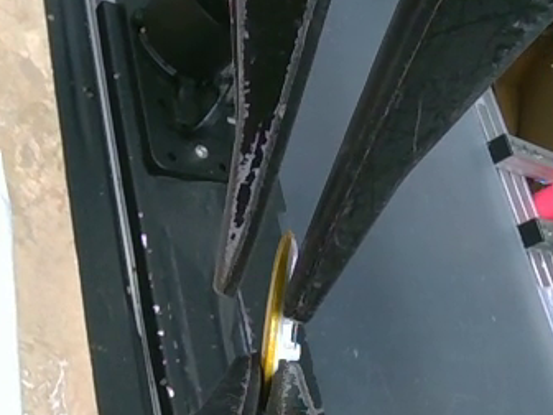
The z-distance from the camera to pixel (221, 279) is 128 millimeters.
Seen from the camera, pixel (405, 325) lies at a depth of 510 millimeters.
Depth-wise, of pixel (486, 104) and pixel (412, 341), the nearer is pixel (412, 341).
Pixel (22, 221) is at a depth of 336 millimeters.
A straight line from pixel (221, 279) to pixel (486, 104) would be 793 millimeters long.
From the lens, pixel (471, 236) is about 658 millimeters away.
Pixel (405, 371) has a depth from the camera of 483 millimeters.
